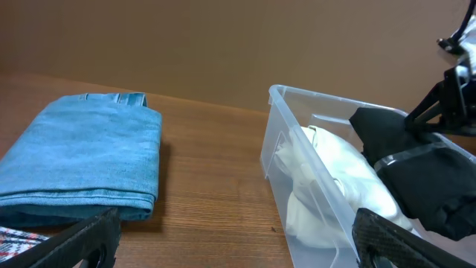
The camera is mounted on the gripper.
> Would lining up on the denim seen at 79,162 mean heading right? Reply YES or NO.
NO.
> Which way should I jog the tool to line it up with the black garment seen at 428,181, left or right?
From what I can see, right.
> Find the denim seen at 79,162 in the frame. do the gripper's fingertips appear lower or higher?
The gripper's fingertips are lower in the frame.
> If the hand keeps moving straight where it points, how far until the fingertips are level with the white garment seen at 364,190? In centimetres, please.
Around 15.3 centimetres to go.
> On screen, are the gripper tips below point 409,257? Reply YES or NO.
NO.
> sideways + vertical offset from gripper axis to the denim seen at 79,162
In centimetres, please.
The alignment correction needed for the denim seen at 79,162 in the tool frame is 18.4 centimetres to the left and 7.9 centimetres down.
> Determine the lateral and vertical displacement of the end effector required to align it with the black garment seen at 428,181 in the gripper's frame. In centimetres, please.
You'd move 23.2 centimetres to the right and 10.7 centimetres down.
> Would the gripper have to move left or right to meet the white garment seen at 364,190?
Right, I think.
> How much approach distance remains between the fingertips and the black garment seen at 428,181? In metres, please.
About 0.167 metres along the axis.
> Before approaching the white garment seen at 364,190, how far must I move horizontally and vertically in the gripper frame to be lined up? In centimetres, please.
The alignment correction needed for the white garment seen at 364,190 in the gripper's frame is 14.8 centimetres to the right and 11.1 centimetres down.
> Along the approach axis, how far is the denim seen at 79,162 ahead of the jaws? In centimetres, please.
Still 16.3 centimetres.
